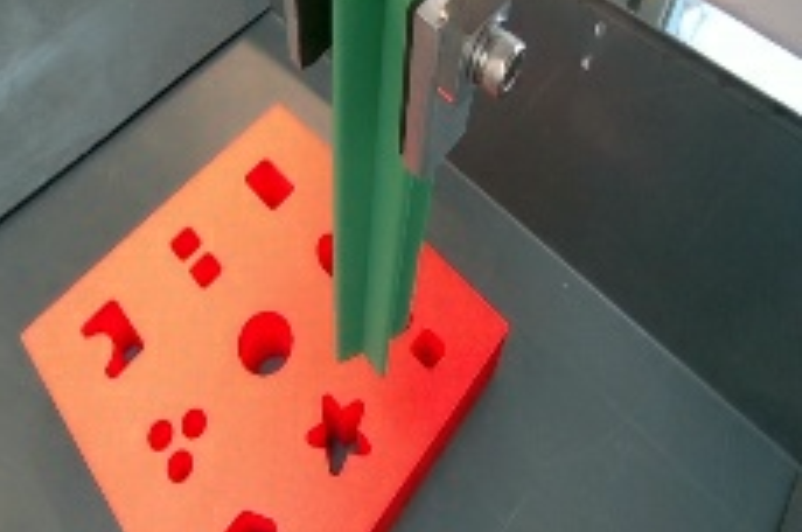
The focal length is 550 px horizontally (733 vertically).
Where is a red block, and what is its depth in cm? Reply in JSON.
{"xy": [197, 376], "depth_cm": 34.3}
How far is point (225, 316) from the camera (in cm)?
36.2
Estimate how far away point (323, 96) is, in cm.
53.0
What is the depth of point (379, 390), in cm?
33.6
